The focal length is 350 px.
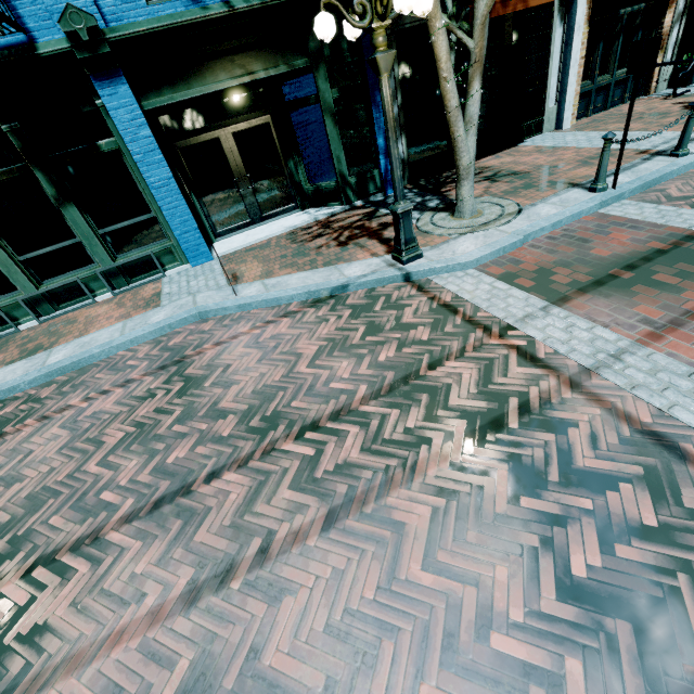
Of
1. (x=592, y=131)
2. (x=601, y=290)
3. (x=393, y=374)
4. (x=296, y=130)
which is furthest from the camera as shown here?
(x=592, y=131)

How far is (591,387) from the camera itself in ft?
10.1

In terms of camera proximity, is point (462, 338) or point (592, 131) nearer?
point (462, 338)

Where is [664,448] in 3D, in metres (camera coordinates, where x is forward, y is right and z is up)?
(2.53, 2.31, -0.74)

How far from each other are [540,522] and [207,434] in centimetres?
313

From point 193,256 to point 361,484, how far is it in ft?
22.1

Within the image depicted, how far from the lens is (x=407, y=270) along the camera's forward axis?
529 cm

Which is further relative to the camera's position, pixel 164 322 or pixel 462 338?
pixel 164 322

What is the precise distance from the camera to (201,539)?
2791 mm

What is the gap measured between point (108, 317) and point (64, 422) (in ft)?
9.29

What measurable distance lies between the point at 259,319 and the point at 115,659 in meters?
4.05

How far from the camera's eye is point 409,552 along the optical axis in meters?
2.37

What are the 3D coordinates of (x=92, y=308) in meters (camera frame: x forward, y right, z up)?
(7.25, -5.31, 0.80)

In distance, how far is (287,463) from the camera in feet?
10.4

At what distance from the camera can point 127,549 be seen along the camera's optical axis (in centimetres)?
288

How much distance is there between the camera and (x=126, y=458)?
372 centimetres

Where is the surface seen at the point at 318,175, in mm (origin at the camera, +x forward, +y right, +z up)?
(8594, -712, 4257)

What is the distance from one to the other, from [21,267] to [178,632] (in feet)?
25.3

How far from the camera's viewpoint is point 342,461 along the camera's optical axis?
3066 millimetres

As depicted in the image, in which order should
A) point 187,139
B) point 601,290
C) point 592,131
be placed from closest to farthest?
point 601,290
point 187,139
point 592,131

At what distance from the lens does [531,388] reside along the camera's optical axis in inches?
126

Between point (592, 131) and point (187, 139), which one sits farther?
point (592, 131)

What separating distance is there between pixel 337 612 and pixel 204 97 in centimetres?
904
